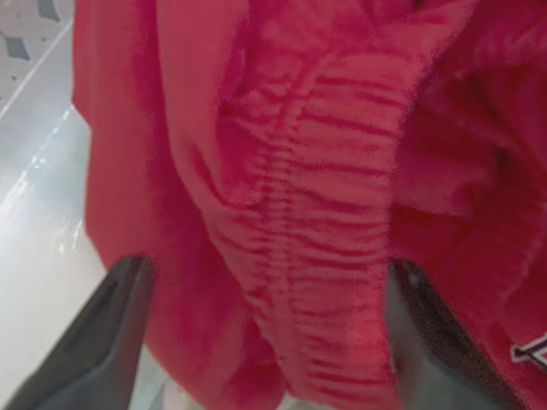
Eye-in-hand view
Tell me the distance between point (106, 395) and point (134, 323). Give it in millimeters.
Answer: My estimate is 15 millimeters.
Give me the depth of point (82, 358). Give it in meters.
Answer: 0.078 meters.
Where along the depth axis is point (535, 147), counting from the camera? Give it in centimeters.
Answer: That's 10.8 centimeters.
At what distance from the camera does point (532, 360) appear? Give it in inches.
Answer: That's 5.1 inches.
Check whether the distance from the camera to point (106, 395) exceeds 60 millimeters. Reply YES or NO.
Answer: YES
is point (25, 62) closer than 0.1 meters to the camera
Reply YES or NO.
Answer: NO
